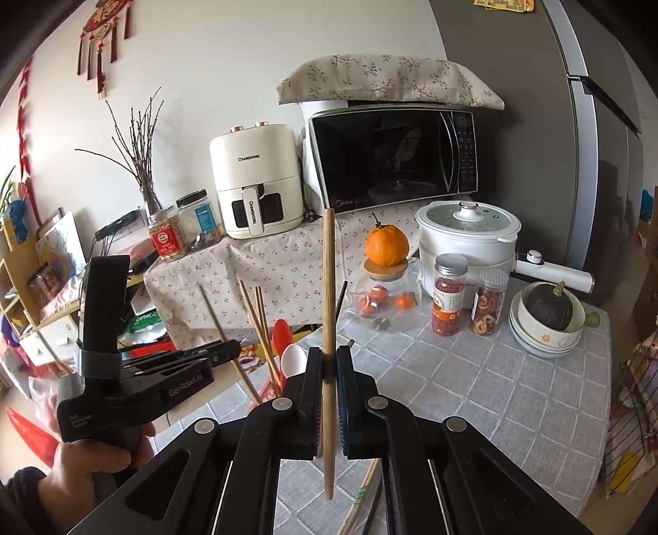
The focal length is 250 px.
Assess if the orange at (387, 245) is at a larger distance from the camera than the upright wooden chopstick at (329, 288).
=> yes
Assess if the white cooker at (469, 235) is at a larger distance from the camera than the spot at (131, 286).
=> no
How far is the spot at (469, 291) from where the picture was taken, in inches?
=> 17in
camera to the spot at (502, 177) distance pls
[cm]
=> 63cm
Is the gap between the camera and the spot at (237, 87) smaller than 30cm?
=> no
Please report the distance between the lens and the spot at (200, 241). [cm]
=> 63cm
